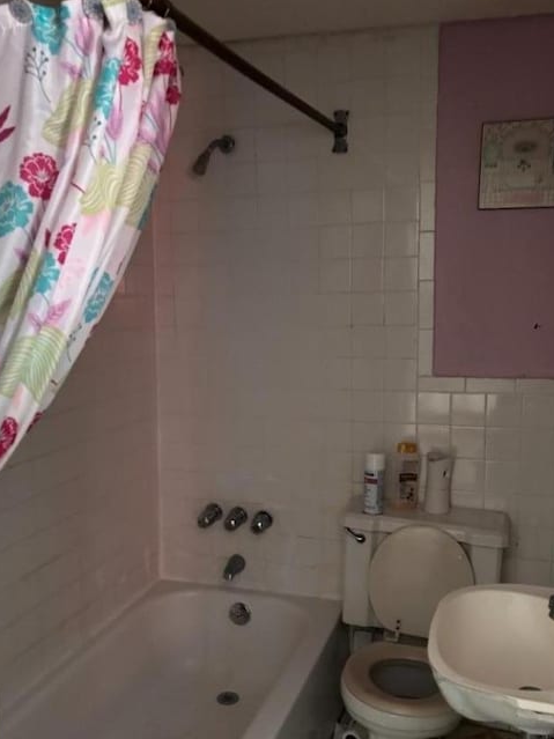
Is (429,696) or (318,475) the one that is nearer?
(429,696)

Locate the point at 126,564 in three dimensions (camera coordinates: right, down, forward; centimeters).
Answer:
(-53, 69, 244)

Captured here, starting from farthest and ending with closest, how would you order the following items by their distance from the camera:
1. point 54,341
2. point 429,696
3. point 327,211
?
point 327,211 → point 429,696 → point 54,341

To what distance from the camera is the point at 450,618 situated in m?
1.53

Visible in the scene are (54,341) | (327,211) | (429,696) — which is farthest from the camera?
(327,211)

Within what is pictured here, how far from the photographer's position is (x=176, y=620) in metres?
2.53

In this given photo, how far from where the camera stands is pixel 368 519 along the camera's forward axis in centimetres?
227

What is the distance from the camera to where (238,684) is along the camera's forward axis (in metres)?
2.42

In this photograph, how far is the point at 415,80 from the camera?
226 cm

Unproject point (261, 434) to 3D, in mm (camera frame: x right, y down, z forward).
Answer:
(-54, 235, 2515)

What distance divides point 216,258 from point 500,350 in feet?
3.33

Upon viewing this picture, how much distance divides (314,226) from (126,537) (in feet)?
4.12

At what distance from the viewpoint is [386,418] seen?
2380 millimetres

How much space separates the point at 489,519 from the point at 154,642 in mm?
1254

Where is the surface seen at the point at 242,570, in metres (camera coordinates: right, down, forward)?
(-0.13, 0.75, 2.56)

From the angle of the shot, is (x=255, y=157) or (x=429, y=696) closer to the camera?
(x=429, y=696)

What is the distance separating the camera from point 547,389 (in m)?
2.21

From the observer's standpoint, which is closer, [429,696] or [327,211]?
[429,696]

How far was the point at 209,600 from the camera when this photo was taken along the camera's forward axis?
2.54m

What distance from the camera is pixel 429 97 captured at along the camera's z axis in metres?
2.25

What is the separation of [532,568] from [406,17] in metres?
1.76

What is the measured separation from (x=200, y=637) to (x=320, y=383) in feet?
3.41

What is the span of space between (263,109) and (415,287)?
2.58 ft
